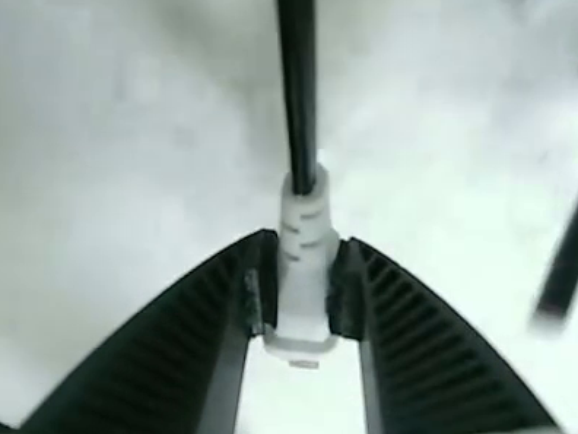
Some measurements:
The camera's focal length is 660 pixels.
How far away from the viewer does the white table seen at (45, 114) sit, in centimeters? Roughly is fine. about 15 centimeters
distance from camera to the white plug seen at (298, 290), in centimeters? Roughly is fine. about 13 centimeters
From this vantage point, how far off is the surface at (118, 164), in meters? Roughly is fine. about 0.16 meters
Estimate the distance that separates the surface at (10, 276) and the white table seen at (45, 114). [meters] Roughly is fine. about 0.07 meters
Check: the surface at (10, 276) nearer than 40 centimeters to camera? yes
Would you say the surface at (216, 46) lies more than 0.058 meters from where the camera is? yes
